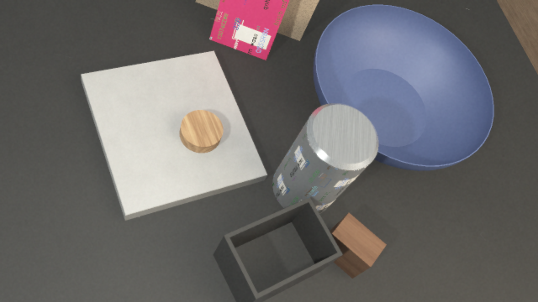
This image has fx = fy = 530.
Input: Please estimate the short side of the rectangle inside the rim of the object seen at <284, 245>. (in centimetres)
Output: 5.2
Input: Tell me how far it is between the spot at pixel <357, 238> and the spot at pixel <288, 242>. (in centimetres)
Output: 6.9
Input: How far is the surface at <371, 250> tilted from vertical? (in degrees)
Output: 90
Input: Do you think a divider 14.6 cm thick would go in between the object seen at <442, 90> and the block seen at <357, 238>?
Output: No
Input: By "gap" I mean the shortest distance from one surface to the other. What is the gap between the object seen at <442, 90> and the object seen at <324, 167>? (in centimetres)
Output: 1.9
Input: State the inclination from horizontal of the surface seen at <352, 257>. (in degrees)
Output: 89
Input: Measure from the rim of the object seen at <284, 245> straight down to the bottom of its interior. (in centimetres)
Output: 5.5
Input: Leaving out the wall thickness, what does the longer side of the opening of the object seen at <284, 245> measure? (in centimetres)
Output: 8.3
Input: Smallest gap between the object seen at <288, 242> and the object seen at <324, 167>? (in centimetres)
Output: 0.3
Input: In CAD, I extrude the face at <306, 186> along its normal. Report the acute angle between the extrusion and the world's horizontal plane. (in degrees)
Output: 0
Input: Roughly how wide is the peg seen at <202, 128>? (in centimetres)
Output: 4.2
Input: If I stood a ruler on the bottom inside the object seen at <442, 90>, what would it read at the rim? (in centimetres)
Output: 5.7
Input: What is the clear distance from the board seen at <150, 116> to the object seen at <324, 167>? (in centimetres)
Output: 0.8
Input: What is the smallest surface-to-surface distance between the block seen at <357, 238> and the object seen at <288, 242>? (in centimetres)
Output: 0.9
